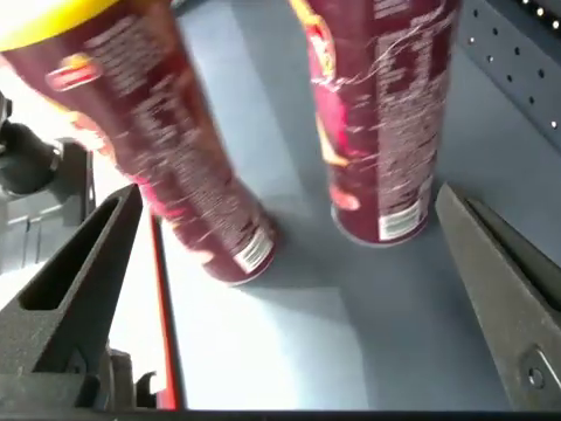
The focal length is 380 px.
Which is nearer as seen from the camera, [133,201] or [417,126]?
[133,201]

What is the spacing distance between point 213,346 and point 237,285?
0.04 metres

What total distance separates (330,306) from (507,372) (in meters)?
0.17

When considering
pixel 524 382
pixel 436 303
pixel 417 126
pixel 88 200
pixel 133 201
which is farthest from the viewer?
pixel 88 200

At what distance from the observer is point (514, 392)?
0.09 meters

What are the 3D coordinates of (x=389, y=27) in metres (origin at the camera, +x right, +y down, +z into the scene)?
(0.034, -0.057, 0.120)

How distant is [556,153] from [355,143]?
175mm

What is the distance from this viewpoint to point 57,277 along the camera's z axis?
3.45 inches

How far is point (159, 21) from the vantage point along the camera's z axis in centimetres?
12.1

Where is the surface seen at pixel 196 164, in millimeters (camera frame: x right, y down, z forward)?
(-36, -20, 164)

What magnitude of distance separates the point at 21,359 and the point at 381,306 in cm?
22.2

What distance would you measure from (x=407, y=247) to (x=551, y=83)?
136 millimetres

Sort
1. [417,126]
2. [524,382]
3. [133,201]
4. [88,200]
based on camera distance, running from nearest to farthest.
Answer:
[524,382] → [133,201] → [417,126] → [88,200]

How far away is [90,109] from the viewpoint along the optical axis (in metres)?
0.12

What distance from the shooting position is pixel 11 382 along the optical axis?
0.203 feet

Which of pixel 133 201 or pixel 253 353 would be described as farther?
pixel 253 353

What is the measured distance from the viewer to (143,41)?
0.12m

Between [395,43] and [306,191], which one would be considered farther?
[306,191]

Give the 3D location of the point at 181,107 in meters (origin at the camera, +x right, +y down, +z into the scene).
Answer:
(-0.038, -0.039, 0.143)

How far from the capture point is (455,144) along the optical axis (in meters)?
0.28

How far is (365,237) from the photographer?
0.833 feet

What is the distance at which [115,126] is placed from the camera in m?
0.13

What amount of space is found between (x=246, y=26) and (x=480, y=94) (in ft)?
0.80
